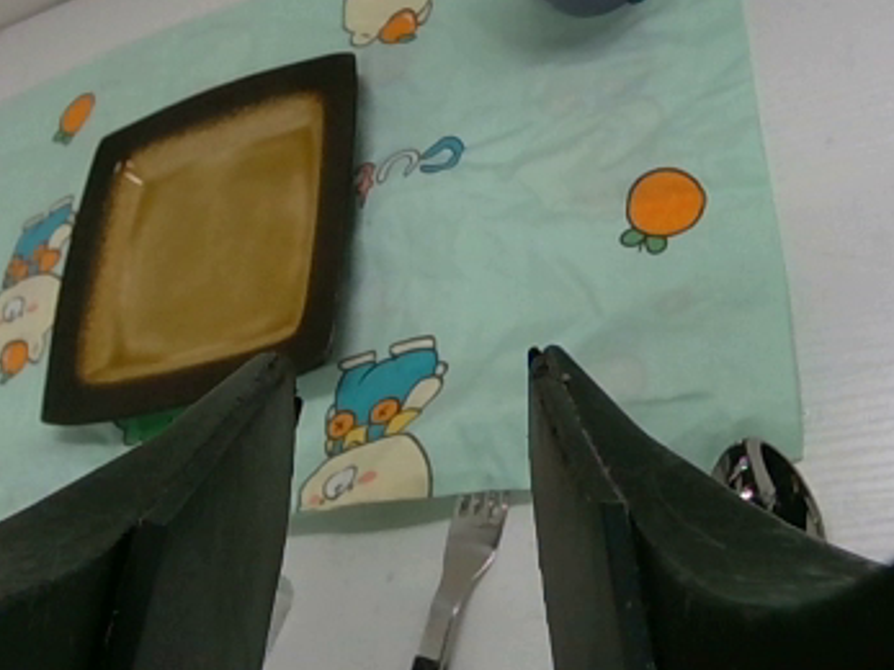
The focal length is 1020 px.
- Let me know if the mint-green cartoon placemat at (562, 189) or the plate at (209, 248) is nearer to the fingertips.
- The mint-green cartoon placemat
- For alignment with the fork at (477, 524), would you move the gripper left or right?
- Right
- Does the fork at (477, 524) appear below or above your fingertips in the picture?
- Below
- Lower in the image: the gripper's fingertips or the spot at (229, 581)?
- The spot at (229, 581)
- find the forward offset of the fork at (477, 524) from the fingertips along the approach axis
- 9.7 centimetres
